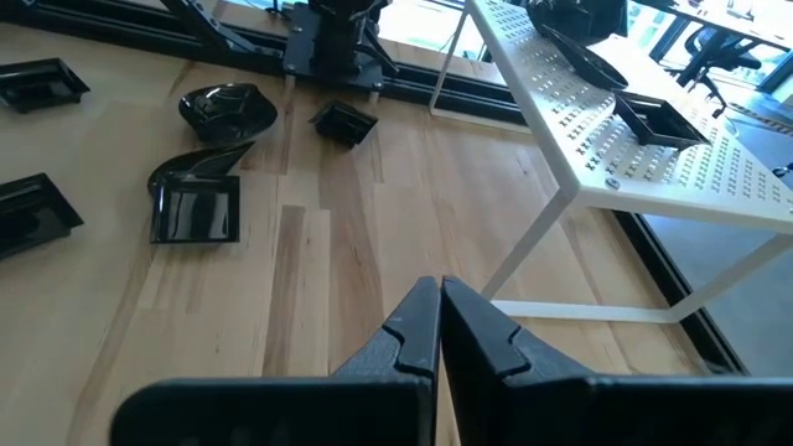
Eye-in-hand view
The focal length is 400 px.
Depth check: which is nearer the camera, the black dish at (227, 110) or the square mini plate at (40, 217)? the square mini plate
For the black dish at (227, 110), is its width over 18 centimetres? nope
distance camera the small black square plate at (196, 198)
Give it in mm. 327 millimetres
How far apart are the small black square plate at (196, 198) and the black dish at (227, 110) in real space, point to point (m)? 0.118 metres
